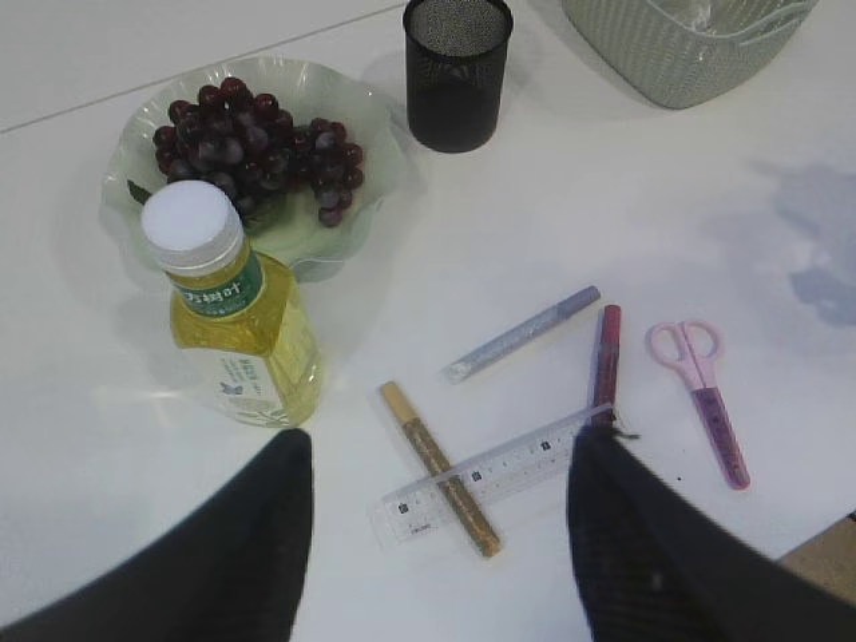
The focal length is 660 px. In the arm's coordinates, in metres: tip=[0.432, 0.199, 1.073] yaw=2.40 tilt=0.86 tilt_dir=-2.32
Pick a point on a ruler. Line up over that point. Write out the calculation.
Ruler: pixel (502, 470)
Spot straight below the gripper: (424, 597)
Gap right in the image ≈ 0.051 m
Gap up in the image ≈ 0.076 m
Image right, in the arm's axes = (cos(yaw), sin(yaw)) = (cos(2.40), sin(2.40)) = (-0.737, 0.675)
Image up, in the arm's axes = (-sin(yaw), cos(yaw)) = (-0.675, -0.737)
Move = gap right * image right + gap up * image up = 0.051 * (-0.737, 0.675) + 0.076 * (-0.675, -0.737) = (-0.089, -0.022) m
Target = tip + move = (0.432, 0.199) + (-0.089, -0.022) = (0.343, 0.177) m
Length of the move = sqrt((-0.089)^2 + (-0.022)^2) = 0.092 m
Already lined up (within 0.02 m)? 0.092 >= 0.02, so no
